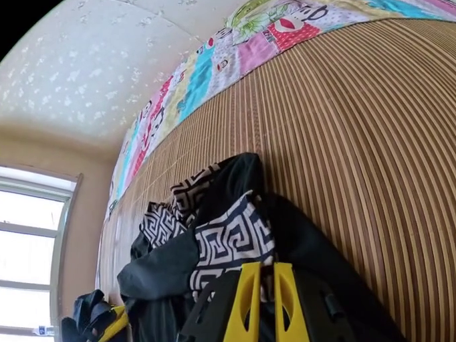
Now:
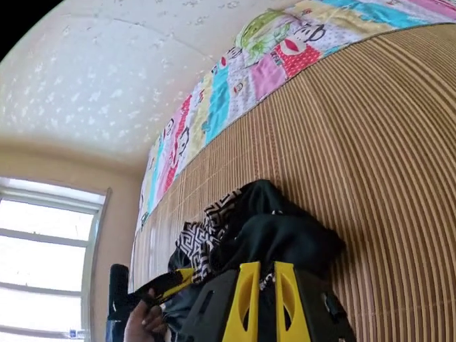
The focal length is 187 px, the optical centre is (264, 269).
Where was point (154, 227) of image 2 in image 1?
[120, 215]
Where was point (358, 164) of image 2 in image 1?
[364, 140]
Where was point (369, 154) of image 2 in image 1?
[378, 129]
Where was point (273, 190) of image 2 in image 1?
[256, 166]
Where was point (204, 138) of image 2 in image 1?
[178, 117]
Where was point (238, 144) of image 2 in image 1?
[214, 119]
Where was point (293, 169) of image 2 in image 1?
[280, 145]
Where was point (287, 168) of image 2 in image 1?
[272, 144]
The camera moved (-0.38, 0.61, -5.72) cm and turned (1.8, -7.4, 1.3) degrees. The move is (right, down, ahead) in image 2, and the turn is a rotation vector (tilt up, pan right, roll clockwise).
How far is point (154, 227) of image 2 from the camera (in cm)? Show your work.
In image 1: (120, 215)
Lens distortion: too large to triangulate
Depth ≈ 65.7 cm
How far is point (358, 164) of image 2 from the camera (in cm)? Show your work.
In image 1: (364, 140)
Lens distortion: too large to triangulate
Depth ≈ 17.7 cm
